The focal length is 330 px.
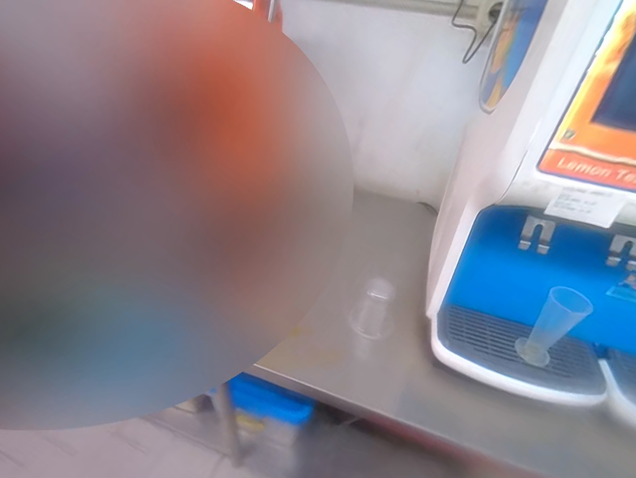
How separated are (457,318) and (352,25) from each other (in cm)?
79.8

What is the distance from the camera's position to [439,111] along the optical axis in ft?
3.090

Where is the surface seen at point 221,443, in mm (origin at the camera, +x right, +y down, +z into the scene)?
(-352, 747, 1192)

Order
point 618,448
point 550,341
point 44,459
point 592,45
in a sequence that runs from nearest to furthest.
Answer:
point 592,45, point 550,341, point 618,448, point 44,459

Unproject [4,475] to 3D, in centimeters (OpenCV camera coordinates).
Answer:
(-108.9, 82.0, 113.4)

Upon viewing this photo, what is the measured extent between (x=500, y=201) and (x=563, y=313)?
222mm

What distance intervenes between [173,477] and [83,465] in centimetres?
32.7

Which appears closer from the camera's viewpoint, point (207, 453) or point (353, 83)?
point (353, 83)

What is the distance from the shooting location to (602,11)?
26.6 centimetres

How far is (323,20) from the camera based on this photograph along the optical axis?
2.920 ft

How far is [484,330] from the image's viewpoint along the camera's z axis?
0.572m

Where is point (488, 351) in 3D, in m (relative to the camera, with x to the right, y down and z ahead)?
(0.282, 0.187, 0.543)

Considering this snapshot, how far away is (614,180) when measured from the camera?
327 mm

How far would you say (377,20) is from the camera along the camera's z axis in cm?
87.0

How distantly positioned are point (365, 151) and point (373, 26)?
34.0cm

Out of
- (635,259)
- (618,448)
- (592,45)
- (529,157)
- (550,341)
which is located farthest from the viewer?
(618,448)

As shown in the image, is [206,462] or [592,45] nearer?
[592,45]

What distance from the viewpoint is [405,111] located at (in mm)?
969

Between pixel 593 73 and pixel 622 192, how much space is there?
0.401ft

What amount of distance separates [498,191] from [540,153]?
0.059 meters

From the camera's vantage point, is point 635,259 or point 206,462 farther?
point 206,462

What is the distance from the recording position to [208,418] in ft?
3.995

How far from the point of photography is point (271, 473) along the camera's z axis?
1.161m
